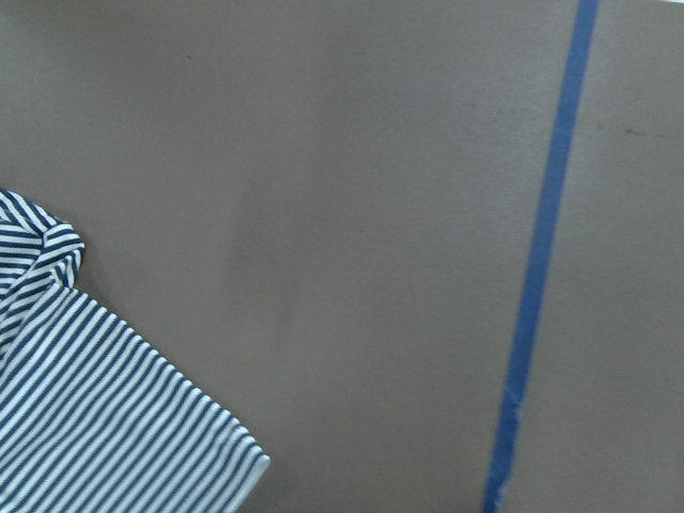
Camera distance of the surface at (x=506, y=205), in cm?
about 25.3 centimetres
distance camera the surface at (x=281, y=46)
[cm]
about 28.9 centimetres
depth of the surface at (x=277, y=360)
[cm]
about 25.0 centimetres
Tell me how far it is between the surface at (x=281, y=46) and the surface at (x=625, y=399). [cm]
about 25.9 centimetres
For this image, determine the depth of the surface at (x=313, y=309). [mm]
about 254 millimetres
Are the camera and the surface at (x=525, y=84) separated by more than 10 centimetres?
yes
